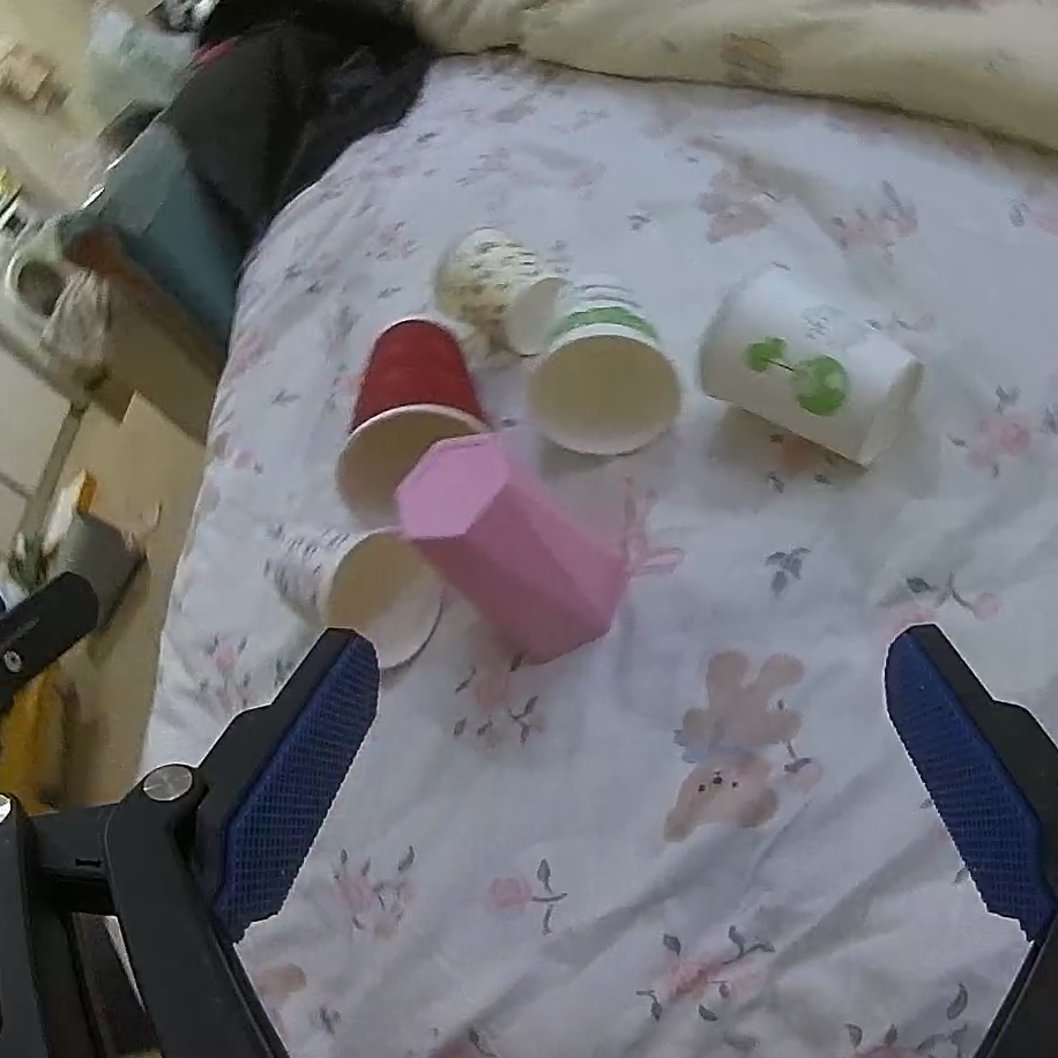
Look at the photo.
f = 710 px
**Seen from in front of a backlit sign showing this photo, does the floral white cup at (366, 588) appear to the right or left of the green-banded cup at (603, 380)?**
Left.

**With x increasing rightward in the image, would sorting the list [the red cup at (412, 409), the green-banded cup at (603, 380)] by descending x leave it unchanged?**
No.

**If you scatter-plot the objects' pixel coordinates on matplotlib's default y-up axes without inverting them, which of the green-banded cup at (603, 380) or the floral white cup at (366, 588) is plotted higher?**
The floral white cup.

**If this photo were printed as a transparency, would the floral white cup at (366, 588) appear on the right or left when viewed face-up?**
Left.

